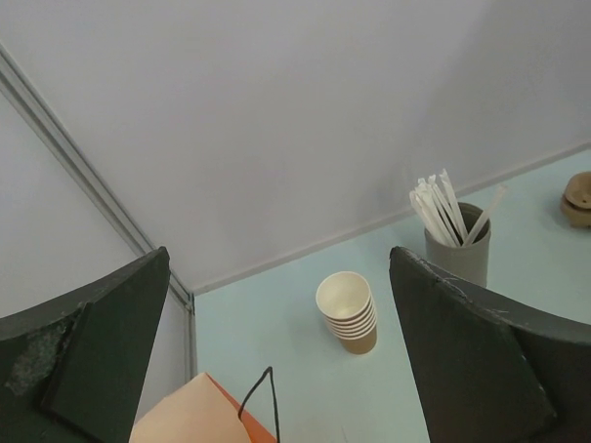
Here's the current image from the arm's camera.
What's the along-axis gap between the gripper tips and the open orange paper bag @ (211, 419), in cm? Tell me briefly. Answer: That'd be 2.1 centimeters.
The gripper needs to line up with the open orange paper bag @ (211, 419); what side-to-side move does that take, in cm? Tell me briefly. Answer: Best guess: 8.7 centimeters left.
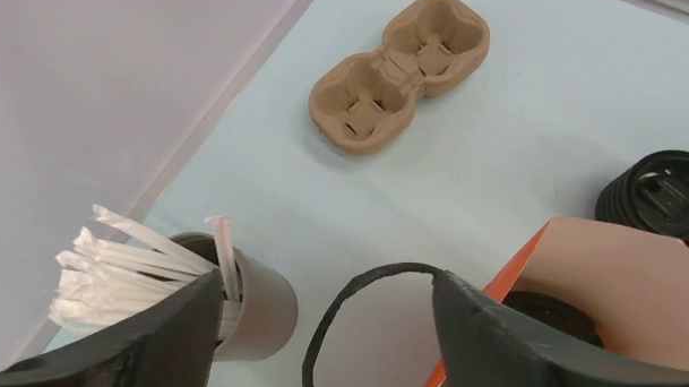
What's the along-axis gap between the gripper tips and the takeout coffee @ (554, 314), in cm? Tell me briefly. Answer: That'd be 9.3 centimeters.
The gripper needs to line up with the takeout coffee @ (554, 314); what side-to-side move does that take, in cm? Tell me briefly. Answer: Best guess: 18.6 centimeters right.
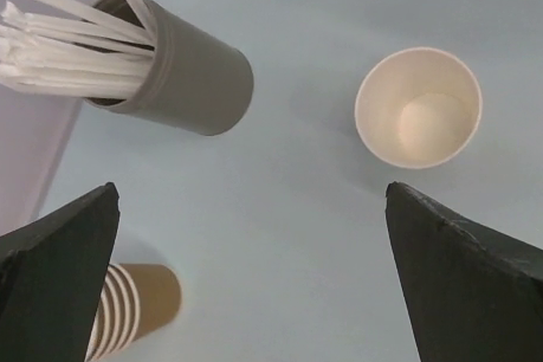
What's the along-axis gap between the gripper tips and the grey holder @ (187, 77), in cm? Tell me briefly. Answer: That'd be 22.1 centimeters.
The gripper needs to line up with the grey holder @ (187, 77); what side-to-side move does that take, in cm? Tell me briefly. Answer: Best guess: 5.8 centimeters left.
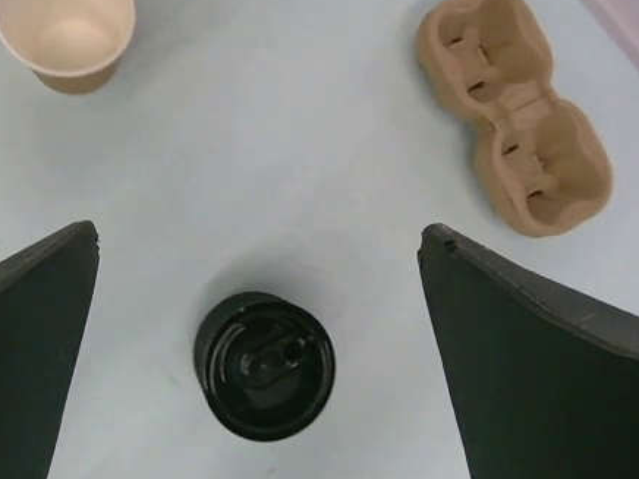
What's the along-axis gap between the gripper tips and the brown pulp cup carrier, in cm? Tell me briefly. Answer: That'd be 25.0 centimeters.
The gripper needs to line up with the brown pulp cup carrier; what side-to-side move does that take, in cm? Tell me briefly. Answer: Best guess: 20.8 centimeters right.
